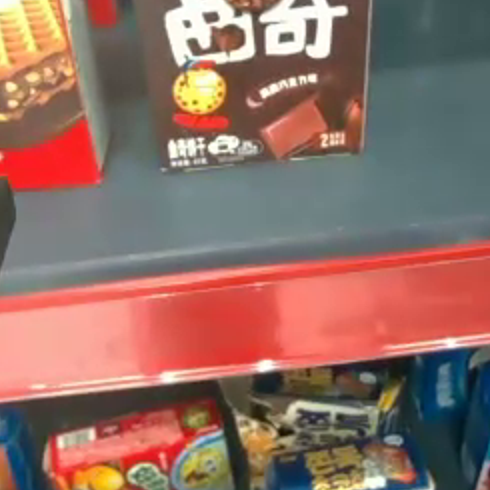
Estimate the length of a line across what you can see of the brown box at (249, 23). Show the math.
Real size: about 8.8 cm
Edge pixels: (141, 23), (369, 23)
Size in pixels = 369 - 141 = 228 px
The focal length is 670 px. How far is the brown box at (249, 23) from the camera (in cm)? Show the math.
Distance from the camera = focal length * real size / size in pixels = 670 * 8.8 / 228 = 25.9 cm
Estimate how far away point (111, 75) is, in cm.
37.3
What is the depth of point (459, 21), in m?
0.407
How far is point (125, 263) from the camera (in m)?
0.253
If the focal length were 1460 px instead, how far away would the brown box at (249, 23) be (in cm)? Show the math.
Distance from the camera = focal length * real size / size in pixels = 1460 * 8.8 / 228 = 56.4 cm
